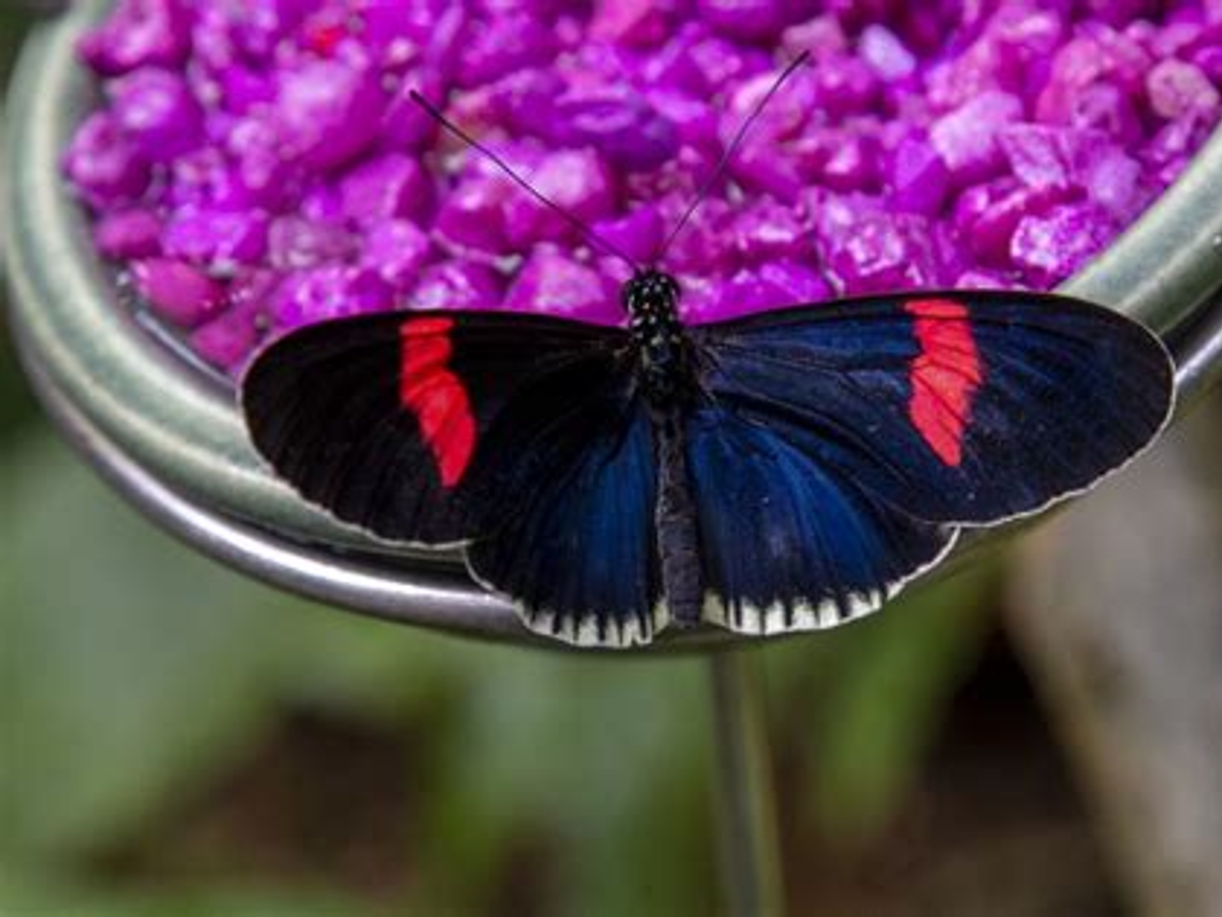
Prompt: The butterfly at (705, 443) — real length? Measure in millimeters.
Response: Roughly 68 millimeters at its longest.

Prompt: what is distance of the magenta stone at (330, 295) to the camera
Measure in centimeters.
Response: Depth: 29.7 centimeters.

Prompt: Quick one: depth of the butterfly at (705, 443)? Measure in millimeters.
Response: Estimated at 279 millimeters.

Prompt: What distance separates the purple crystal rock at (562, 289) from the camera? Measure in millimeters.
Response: 295 millimeters from the camera.

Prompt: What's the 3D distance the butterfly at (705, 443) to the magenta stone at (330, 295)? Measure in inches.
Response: ~1.5 inches

